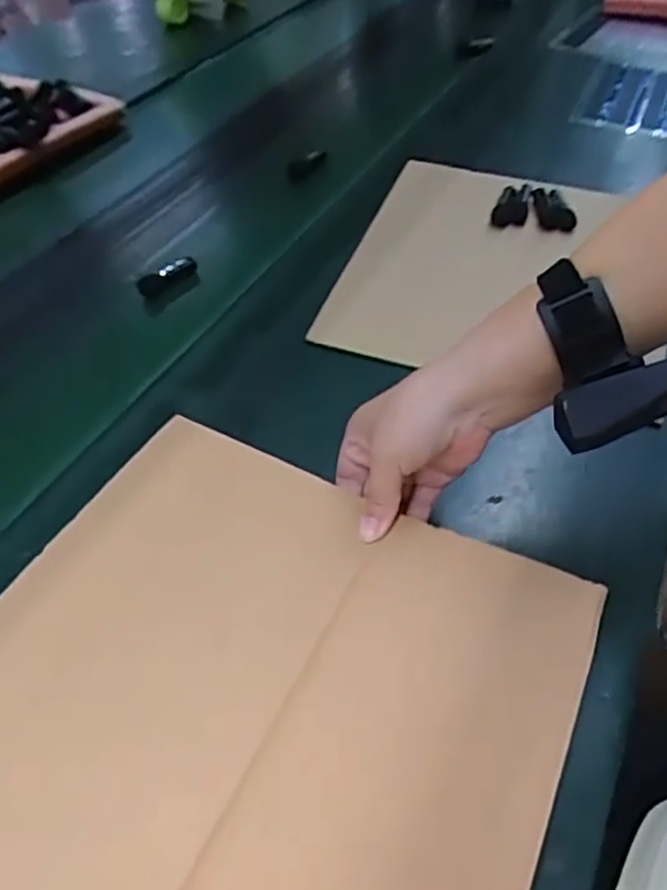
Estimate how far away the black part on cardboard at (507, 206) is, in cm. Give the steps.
Edges: (509, 185), (509, 226)
Actual size ≈ 4.3 cm
Size in pixels = 226 - 185 = 41 px
Focal length ≈ 690 px
Depth = focal length × actual size / size in pixels = 690 × 4.3 / 41 = 72.4 cm
